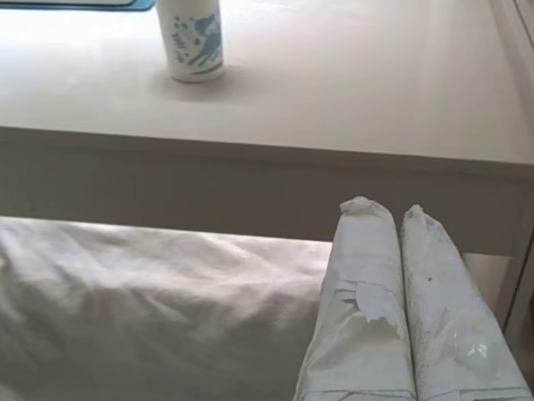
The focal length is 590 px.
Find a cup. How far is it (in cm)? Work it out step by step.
Position in the image: (187, 22)
Endpoints: (159, 25), (220, 15)
Apparent size = sqrt((220 - 159)^2 + (25 - 15)^2) = 62 px
Real size ≈ 5.5 cm
Depth = focal length * real size / apparent size = 590 * 5.5 / 62 = 52.3 cm
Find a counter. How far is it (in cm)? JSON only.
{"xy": [345, 104], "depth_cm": 52.7}
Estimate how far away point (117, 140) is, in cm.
47.8
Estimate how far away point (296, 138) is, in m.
0.479
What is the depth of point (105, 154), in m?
0.488
